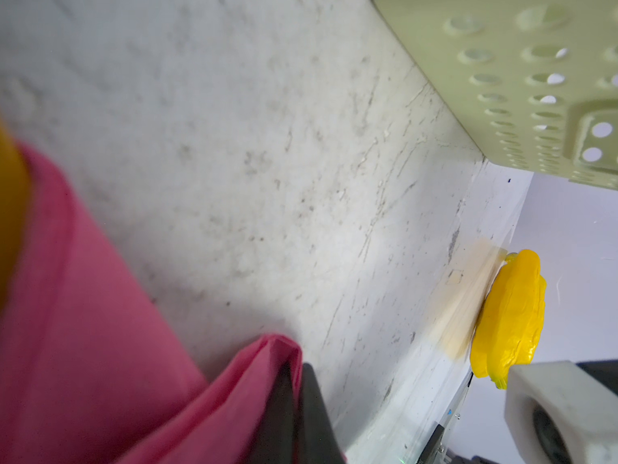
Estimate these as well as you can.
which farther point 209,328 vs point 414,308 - Point 414,308
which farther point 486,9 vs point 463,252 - Point 463,252
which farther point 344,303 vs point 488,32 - Point 344,303
